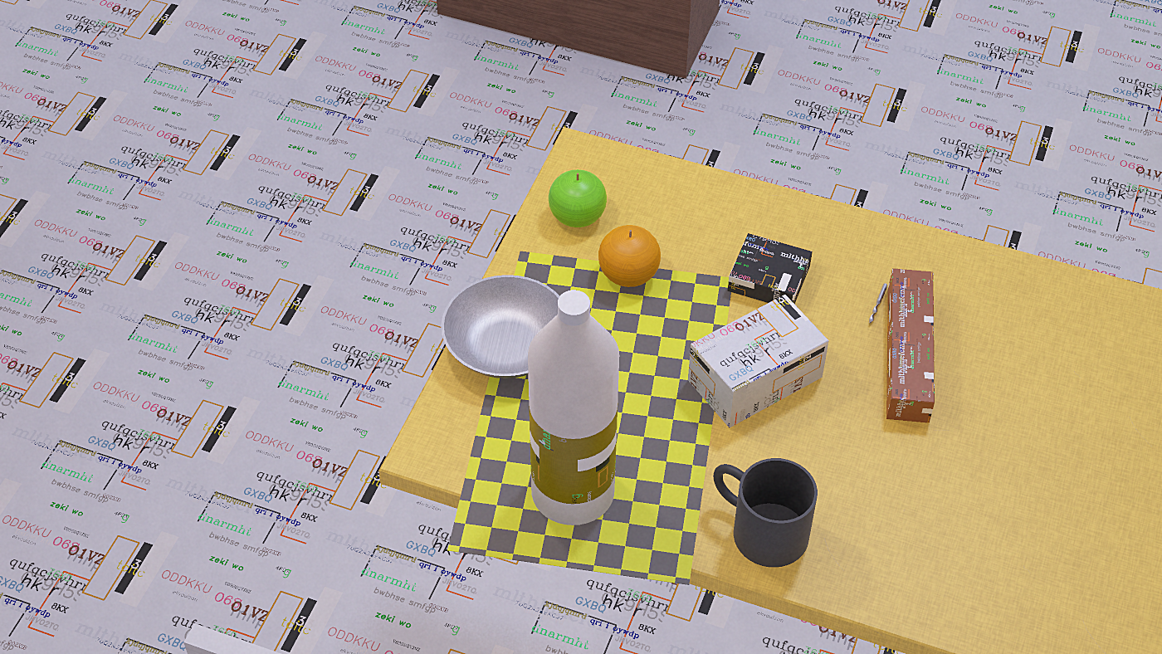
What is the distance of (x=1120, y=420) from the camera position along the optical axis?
6.632 feet

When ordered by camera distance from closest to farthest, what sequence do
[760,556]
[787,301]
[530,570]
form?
[760,556] < [787,301] < [530,570]

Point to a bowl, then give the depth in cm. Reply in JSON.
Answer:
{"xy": [497, 324], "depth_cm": 209.5}

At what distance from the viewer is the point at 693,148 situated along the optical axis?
3.455 m

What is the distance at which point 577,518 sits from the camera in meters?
1.922

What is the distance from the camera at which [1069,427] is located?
6.610 feet

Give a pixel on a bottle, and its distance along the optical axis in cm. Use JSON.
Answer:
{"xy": [573, 414], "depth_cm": 177.9}

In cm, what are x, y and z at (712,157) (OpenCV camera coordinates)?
(24.4, -31.5, 344.0)

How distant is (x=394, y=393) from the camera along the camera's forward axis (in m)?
3.092

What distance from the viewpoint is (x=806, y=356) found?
6.557ft

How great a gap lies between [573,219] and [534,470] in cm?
38.1

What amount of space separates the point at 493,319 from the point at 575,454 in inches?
12.34

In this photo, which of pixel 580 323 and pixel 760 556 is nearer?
pixel 580 323

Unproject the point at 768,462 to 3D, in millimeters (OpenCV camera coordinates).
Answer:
(191, 138, 1886)

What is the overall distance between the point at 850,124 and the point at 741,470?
5.669ft

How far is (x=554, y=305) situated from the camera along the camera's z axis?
2084 mm

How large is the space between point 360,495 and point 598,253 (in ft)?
3.253

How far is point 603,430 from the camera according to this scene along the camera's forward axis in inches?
71.64

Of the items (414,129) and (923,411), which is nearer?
(923,411)
